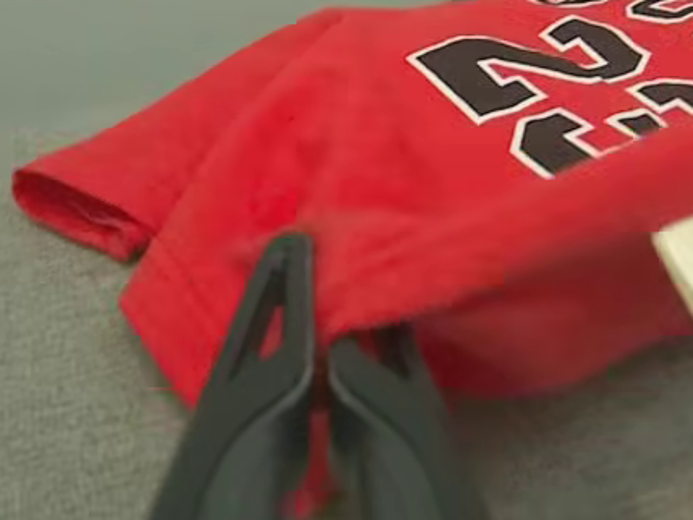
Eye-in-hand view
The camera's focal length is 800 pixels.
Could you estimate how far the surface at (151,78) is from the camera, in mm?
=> 563 millimetres.
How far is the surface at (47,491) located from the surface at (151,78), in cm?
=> 45.3 centimetres.
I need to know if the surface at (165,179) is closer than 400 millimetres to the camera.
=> Yes.
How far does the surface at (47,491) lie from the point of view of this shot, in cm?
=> 15.5 centimetres.
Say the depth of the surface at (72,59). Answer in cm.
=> 53.5 centimetres.
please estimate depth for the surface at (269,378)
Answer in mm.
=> 79 millimetres.
